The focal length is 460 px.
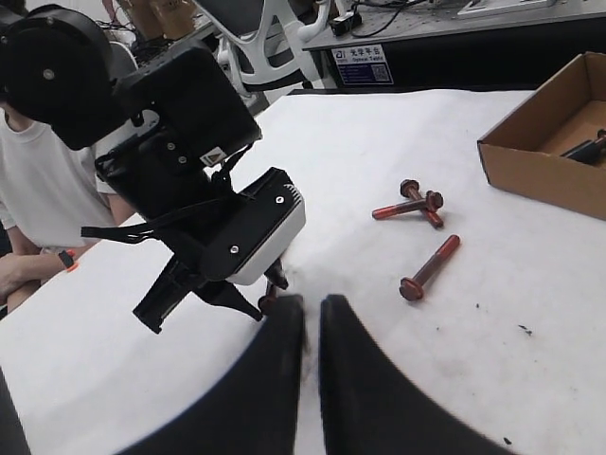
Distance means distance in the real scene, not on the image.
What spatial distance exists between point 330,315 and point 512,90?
1.727 feet

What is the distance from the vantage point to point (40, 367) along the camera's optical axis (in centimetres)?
52.1

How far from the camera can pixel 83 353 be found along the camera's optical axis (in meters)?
0.505

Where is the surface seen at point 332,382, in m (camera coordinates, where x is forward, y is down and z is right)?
(0.092, 0.035, 0.005)

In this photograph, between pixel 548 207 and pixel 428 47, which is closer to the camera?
pixel 548 207

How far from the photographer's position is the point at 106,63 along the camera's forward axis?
251 millimetres

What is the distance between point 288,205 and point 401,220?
7.73 inches

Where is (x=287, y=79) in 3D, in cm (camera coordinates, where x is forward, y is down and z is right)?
(207.0, -57.6, -9.3)

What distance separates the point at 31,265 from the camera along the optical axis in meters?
0.751

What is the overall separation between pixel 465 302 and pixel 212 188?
20.1 centimetres

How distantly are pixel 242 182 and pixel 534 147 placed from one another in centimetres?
37.8

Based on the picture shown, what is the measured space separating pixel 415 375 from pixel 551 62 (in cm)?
42.2

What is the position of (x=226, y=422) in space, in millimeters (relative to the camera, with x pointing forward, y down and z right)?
(66, 30, -12)

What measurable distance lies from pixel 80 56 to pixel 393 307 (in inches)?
10.78

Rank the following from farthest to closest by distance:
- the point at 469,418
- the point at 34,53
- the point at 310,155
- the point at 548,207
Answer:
1. the point at 310,155
2. the point at 548,207
3. the point at 469,418
4. the point at 34,53

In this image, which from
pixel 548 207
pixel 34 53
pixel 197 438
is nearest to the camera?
pixel 197 438

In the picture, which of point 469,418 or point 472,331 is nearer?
point 469,418

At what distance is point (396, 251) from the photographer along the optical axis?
41.4cm

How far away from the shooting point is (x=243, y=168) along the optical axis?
0.692 metres

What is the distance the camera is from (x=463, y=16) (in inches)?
24.59

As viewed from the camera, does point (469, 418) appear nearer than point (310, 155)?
Yes

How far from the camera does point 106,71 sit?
24.9cm

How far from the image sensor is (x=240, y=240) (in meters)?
0.274
